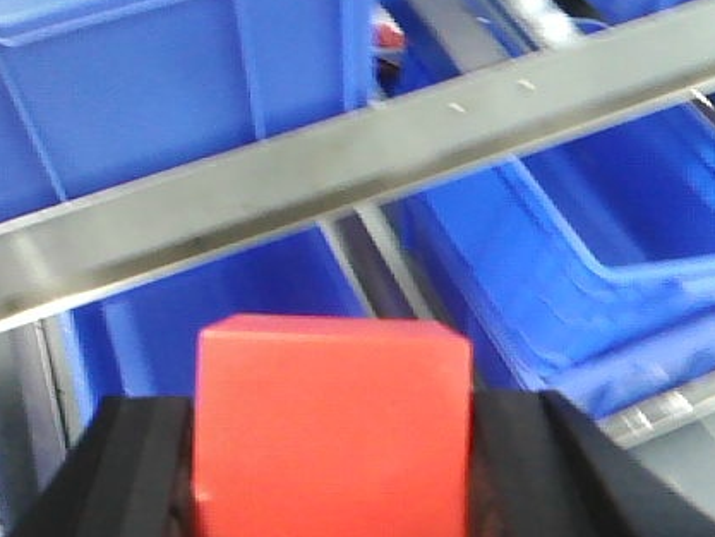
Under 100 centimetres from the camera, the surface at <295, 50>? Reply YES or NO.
YES.
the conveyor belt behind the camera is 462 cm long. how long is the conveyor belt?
462 cm
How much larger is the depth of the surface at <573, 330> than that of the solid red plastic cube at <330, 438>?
82.4 centimetres.
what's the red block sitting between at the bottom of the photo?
two dark gripper fingers
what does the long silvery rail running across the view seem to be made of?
metal
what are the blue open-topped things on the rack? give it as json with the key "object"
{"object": "plastic bins"}
